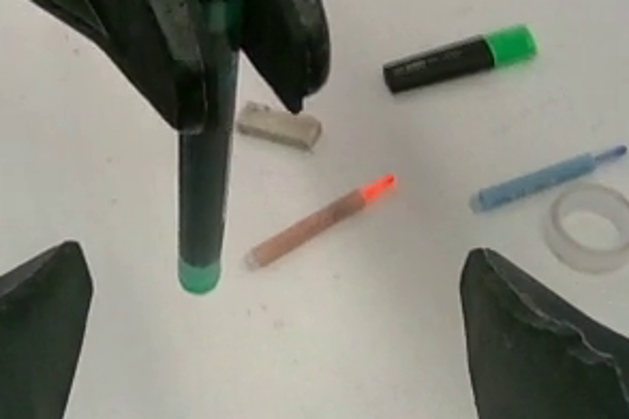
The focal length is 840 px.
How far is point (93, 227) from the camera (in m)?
0.524
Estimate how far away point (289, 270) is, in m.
0.494
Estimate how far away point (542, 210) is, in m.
0.505
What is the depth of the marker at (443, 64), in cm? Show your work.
True size ~ 10.6 cm
Opposite edges: (386, 80), (533, 40)
Size in pixels = sqrt((533 - 386)**2 + (80 - 40)**2) = 152 px
Distance from the camera = focal length * true size / size in pixels = 840 * 10.6 / 152 = 58.6 cm
